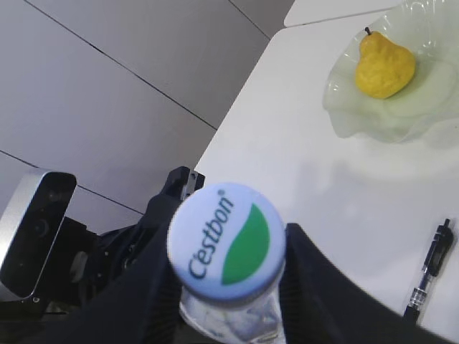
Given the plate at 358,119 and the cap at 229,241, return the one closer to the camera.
The cap
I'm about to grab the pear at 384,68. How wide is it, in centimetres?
Roughly 7.1 centimetres
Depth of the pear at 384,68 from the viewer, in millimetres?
Roughly 456 millimetres
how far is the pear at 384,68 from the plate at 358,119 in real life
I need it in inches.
Roughly 2.8 inches
